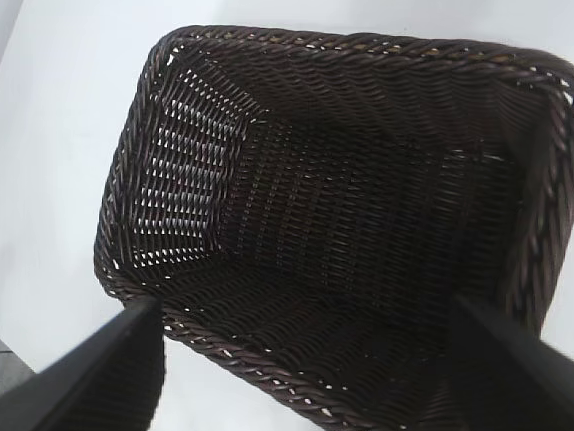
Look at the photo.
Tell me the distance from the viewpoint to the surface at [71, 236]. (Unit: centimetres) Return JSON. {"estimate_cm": 54.8}
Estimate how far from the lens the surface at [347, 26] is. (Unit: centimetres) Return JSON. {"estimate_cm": 41.5}
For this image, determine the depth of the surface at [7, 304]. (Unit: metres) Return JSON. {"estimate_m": 0.583}
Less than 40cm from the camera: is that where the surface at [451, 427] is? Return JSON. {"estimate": true}
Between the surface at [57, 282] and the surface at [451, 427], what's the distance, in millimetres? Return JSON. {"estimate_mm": 453}
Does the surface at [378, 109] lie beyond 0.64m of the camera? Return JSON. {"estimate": false}
